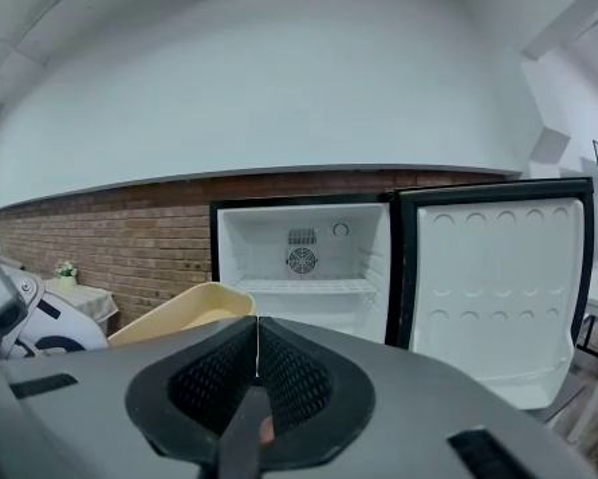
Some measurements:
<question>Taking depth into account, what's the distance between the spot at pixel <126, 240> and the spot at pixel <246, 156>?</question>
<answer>~0.900 meters.</answer>
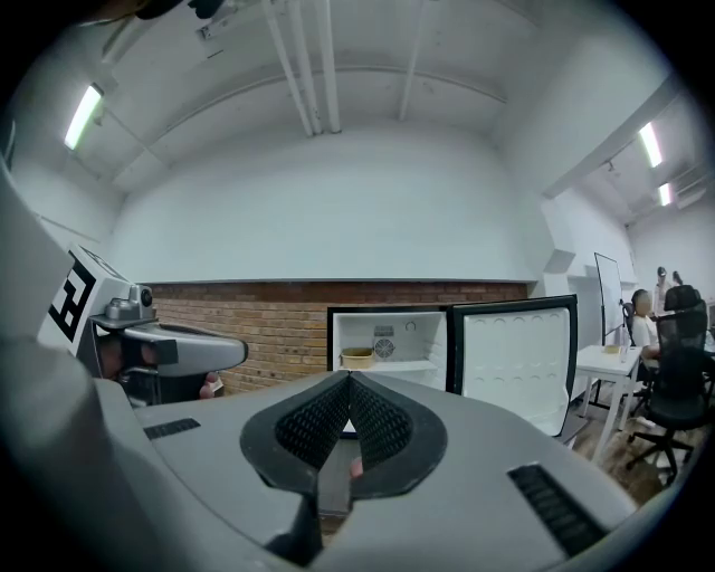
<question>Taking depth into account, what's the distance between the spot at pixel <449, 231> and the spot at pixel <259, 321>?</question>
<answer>~1.453 meters.</answer>
